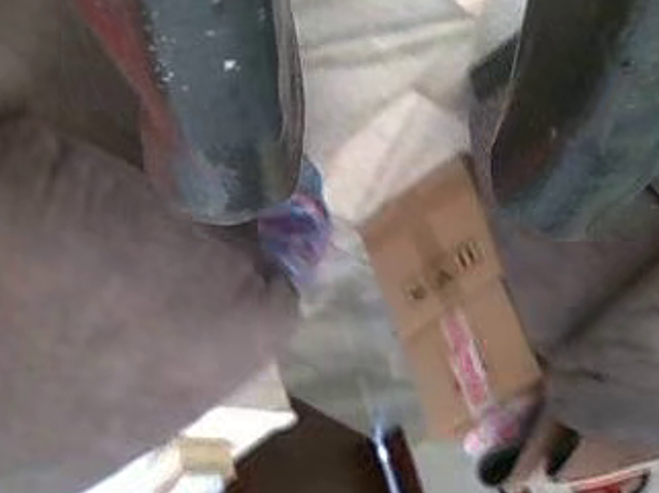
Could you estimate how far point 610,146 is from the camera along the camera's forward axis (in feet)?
0.24

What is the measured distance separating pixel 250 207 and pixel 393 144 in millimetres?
1237

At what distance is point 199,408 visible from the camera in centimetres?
62.7

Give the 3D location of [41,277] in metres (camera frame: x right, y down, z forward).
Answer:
(-0.183, 0.020, 0.511)

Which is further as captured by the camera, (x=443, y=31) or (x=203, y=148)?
(x=443, y=31)

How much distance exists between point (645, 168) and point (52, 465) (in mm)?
641

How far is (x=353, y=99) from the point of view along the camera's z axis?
3.960 feet

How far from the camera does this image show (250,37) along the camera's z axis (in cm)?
6.3

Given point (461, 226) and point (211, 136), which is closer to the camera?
point (211, 136)

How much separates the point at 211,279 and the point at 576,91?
49.6cm

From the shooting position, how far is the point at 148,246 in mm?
527

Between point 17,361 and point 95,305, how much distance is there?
2.96 inches

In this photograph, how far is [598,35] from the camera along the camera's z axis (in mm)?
65

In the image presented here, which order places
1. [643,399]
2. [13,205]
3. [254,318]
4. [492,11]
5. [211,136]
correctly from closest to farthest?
[211,136] < [13,205] < [254,318] < [643,399] < [492,11]

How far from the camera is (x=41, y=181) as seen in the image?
50.5cm

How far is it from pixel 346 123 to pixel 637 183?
1.18 metres

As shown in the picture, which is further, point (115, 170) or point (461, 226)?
point (461, 226)

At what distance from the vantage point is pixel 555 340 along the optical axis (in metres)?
0.97

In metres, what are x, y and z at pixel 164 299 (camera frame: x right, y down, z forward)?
(-0.110, 0.036, 0.538)

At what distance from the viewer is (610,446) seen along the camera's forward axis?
1103 mm

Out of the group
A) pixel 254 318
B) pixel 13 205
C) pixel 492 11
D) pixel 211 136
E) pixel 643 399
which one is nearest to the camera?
pixel 211 136

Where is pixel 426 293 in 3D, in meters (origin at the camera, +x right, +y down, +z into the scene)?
(0.162, 0.078, 1.339)

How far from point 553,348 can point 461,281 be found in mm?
336
